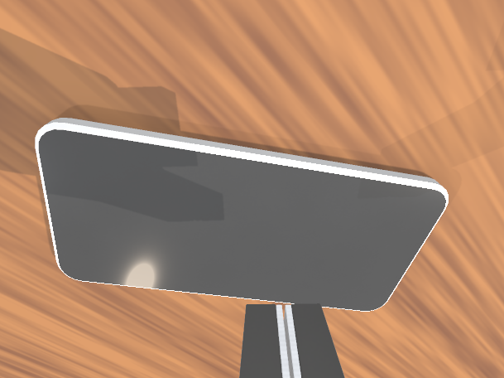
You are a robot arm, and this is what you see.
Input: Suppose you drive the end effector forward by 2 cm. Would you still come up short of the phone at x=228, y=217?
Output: Yes.
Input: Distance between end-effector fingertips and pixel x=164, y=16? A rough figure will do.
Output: roughly 10 cm
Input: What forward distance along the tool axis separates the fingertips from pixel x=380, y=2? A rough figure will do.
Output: That'd be 5 cm.
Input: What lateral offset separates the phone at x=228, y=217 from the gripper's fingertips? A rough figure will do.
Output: 2 cm to the left, approximately.
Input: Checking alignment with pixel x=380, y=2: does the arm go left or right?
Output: right
